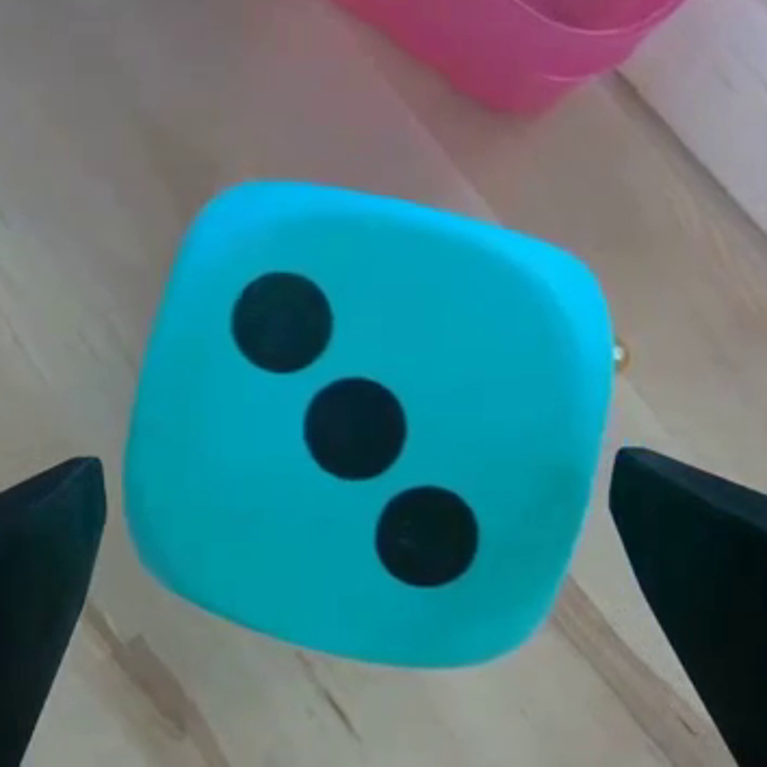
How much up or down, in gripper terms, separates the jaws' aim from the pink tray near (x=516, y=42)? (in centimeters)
6.8 cm up.
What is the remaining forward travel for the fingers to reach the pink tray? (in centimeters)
6.0 cm.
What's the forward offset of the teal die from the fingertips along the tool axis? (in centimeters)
1.2 cm.
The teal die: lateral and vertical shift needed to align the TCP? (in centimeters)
0.0 cm to the left and 0.5 cm up.
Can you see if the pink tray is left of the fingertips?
No.
